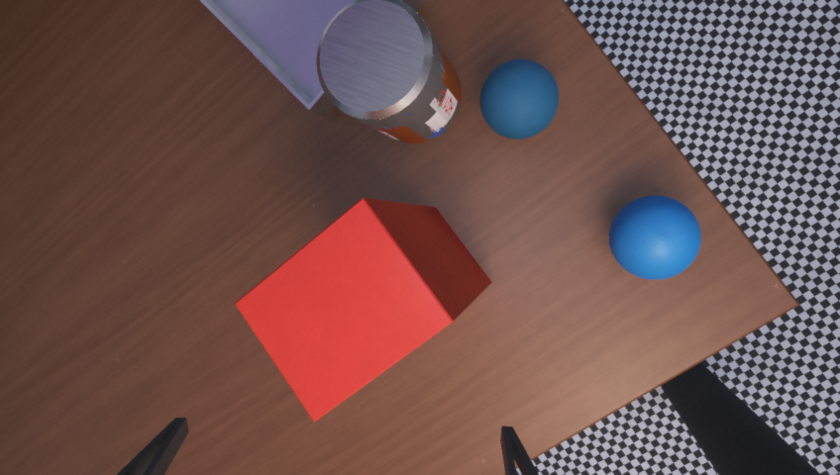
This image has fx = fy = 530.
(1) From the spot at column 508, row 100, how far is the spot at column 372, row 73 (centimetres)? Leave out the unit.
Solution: 9
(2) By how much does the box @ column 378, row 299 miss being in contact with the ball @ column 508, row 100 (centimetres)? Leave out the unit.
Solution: 7
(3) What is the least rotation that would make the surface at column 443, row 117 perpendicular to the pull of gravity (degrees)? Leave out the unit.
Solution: 90
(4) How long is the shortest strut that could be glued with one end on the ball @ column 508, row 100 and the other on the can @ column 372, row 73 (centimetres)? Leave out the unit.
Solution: 2
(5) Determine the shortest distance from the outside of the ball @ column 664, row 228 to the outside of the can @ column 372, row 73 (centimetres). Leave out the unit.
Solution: 14
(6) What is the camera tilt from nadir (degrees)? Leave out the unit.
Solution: 14
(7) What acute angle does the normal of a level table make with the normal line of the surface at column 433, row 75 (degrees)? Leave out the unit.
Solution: 89
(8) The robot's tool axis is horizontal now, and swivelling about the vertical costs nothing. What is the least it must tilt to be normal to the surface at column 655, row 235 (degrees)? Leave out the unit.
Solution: 81
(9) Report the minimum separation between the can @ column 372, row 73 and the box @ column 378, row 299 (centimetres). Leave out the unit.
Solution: 5
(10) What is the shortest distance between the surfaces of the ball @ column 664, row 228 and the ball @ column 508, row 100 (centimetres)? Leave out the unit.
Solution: 8
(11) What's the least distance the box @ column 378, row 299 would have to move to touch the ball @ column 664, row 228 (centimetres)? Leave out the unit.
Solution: 9
